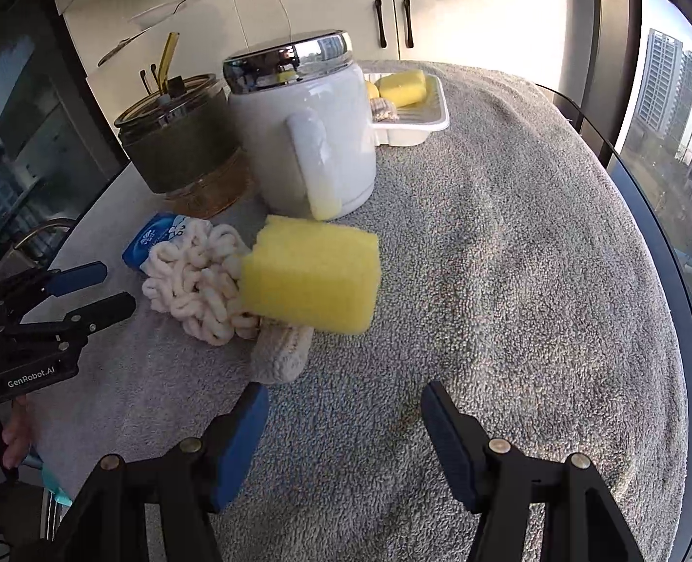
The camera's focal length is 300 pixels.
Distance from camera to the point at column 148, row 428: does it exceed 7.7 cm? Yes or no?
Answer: yes
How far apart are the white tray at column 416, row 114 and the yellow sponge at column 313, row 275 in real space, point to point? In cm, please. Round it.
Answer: The straight-line distance between the white tray at column 416, row 114 and the yellow sponge at column 313, row 275 is 27 cm.
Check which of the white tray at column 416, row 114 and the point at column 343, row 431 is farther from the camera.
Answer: Comparing the point at column 343, row 431 and the white tray at column 416, row 114, the more distant object is the white tray at column 416, row 114.
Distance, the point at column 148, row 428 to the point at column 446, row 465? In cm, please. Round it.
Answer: The segment joining the point at column 148, row 428 and the point at column 446, row 465 has a length of 16 cm.
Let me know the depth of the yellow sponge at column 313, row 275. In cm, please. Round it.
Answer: Relative to the camera, the yellow sponge at column 313, row 275 sits at a depth of 11 cm.
